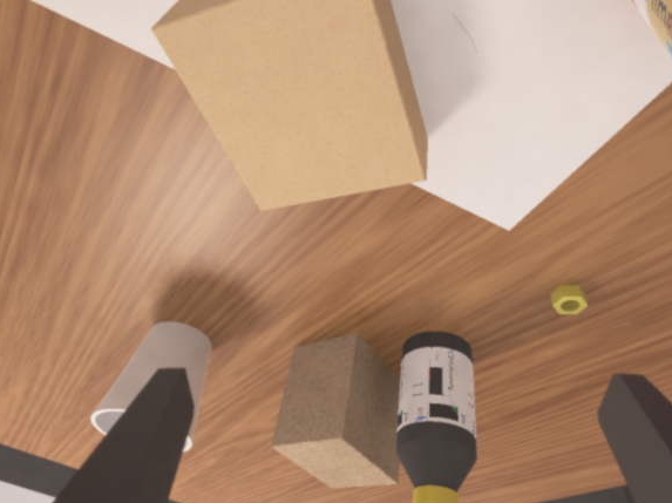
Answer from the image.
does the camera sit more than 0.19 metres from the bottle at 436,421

yes

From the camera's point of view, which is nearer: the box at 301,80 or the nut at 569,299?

Looks like the box.

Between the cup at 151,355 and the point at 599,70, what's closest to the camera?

That would be the point at 599,70.

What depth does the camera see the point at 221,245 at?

Depth: 0.357 metres.

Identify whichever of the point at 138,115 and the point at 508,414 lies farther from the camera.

The point at 508,414, by depth.

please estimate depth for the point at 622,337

About 0.366 metres from the camera.

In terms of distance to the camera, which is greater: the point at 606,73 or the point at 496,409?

The point at 496,409, by depth.

